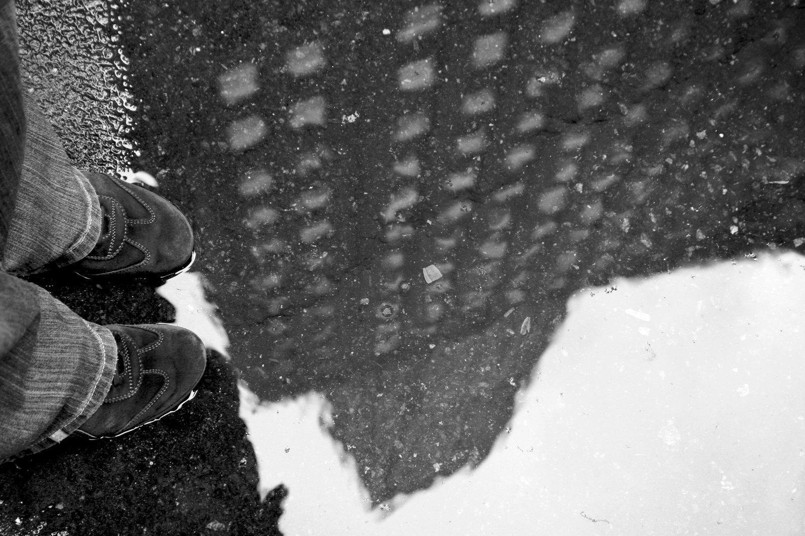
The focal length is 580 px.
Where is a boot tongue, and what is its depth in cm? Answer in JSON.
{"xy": [125, 369], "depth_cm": 55.7}
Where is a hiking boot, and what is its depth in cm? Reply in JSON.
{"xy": [147, 378], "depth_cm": 58.1}
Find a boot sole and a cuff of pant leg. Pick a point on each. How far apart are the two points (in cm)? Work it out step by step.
Boot sole: at (149, 422), depth ~ 61.7 cm
Cuff of pant leg: at (92, 397), depth ~ 50.7 cm
Offset in the image plane ~ 5.1 cm
Depth offset = 61.7 - 50.7 = 11.0 cm
Total distance = sqrt(offset in the image plane**2 + depth offset**2) = sqrt(5.1**2 + 11.0**2) = 12.1 cm
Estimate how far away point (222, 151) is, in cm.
60.5
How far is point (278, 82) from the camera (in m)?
0.593
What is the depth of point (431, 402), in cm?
65.0
